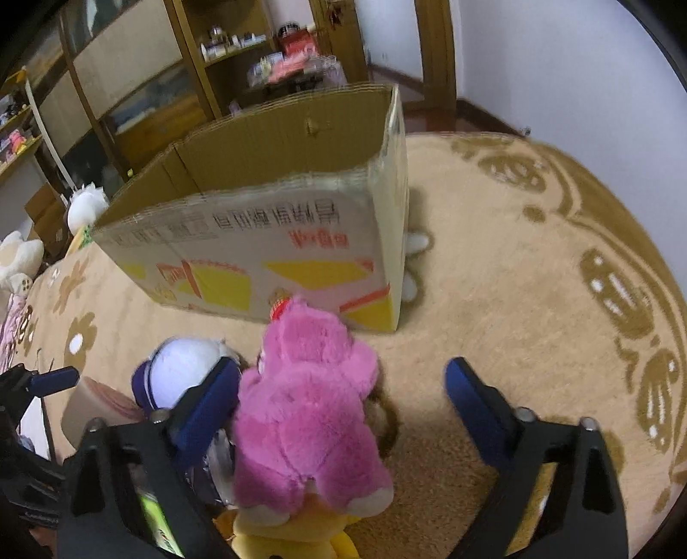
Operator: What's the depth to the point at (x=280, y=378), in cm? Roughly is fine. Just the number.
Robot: 10
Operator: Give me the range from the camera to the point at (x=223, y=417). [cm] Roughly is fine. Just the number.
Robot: 9
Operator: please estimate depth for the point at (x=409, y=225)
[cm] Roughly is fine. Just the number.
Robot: 21
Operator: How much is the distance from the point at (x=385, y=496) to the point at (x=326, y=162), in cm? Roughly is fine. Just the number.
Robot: 24
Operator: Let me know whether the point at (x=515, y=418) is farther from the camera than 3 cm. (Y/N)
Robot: Y
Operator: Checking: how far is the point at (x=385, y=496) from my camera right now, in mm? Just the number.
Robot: 71
